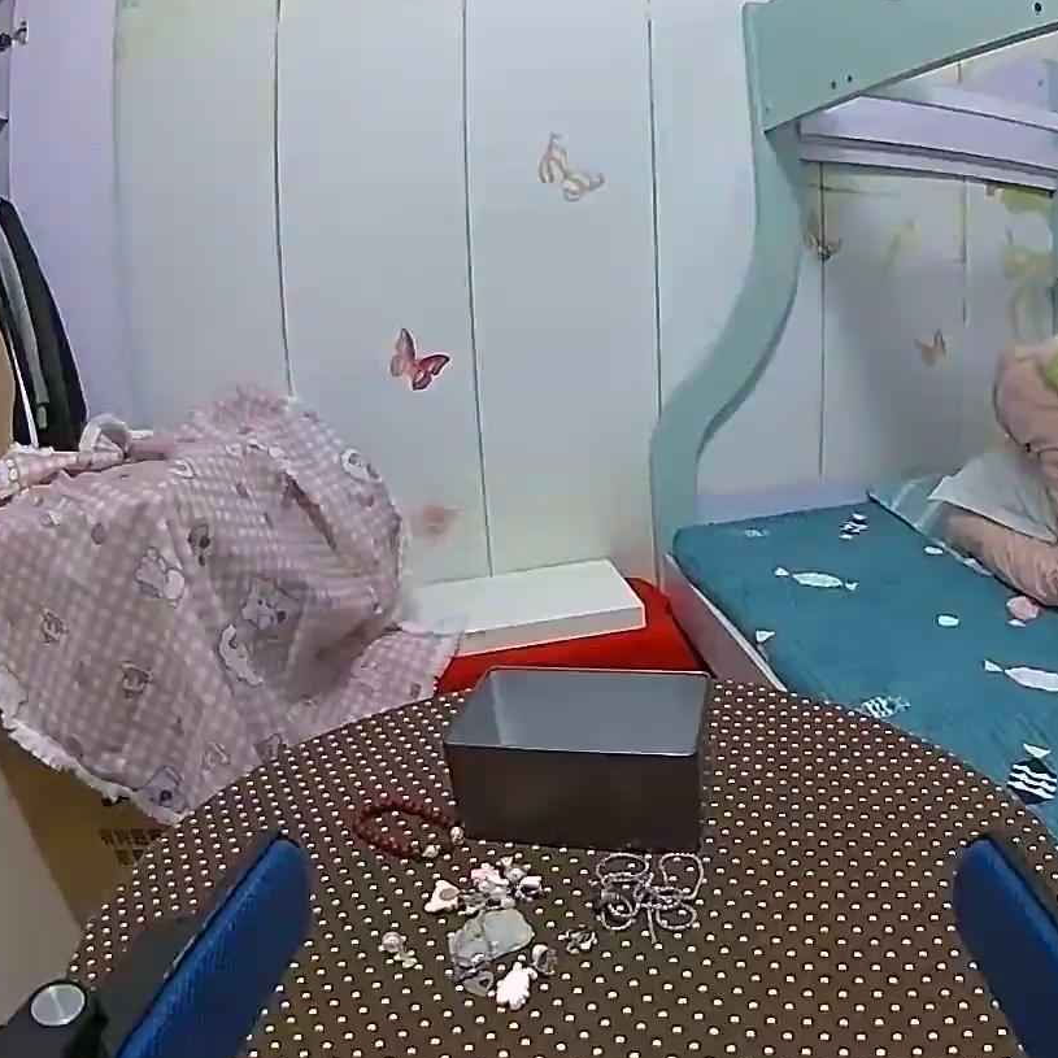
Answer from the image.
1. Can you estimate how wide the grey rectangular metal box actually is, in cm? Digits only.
14.0
